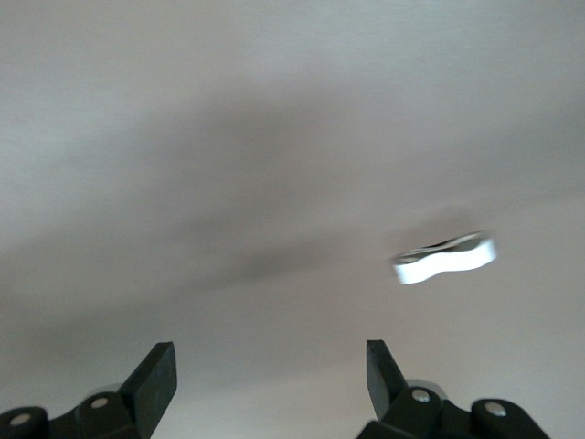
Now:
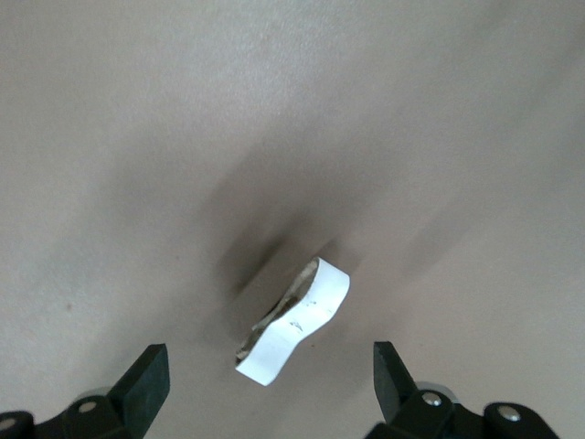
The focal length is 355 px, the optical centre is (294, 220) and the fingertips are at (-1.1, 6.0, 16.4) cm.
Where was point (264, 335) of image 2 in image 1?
[428, 256]
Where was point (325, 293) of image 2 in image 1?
[480, 254]
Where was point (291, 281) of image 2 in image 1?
[452, 237]
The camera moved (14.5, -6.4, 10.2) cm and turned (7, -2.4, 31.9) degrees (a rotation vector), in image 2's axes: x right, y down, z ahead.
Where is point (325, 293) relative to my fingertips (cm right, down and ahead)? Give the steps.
Match in image 1: (480, 254)
Lens distortion: small
Corrected for the turn = (480, 254) rotated by (-7, 2.4, -31.9) degrees = (500, 186)
Parallax in x = 500 − 325 = 175 px
Pixels from centre = 500 − 294 = 206 px
Depth = (focal length × move right − pixels from centre × move ahead) ÷ parallax = (355 × 14.5 − 206 × 10.2) ÷ 175 = (5147.5 − 2101.2) ÷ 175 = 3046.3 ÷ 175 = 17.4 cm
Right of the camera = (x − centre x) × depth ÷ focal length = (325 − 294) × 17.4 ÷ 355 = 1.5 cm
Down from the camera = (y − centre y) × depth ÷ focal length = (293 − 220) × 17.4 ÷ 355 = 3.6 cm
From the fingertips = (right, down, depth) − fingertips = (1.5, 3.6, 17.4) − (-1.1, 6.0, 16.4) = (2.6, -2.4, 1.0) cm
Is that point where the fingertips would close? no
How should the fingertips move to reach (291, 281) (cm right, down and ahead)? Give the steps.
Match in image 1: (452, 237)
Lens distortion: small
Corrected for the turn = (452, 237) rotated by (-7, 2.4, -31.9) degrees = (466, 187)
Parallax in x = 466 − 291 = 175 px
Pixels from centre = 466 − 294 = 172 px
Depth = (focal length × move right − pixels from centre × move ahead) ÷ parallax = (355 × 14.5 − 172 × 10.2) ÷ 175 = (5147.5 − 1754.4) ÷ 175 = 3393.1 ÷ 175 = 19.4 cm
Right of the camera = (x − centre x) × depth ÷ focal length = (291 − 294) × 19.4 ÷ 355 = -0.2 cm
Down from the camera = (y − centre y) × depth ÷ focal length = (281 − 220) × 19.4 ÷ 355 = 3.3 cm
From the fingertips = (right, down, depth) − fingertips = (-0.2, 3.3, 19.4) − (-1.1, 6.0, 16.4) = (0.9, -2.7, 3.0) cm
Is that point where the fingertips would close? no
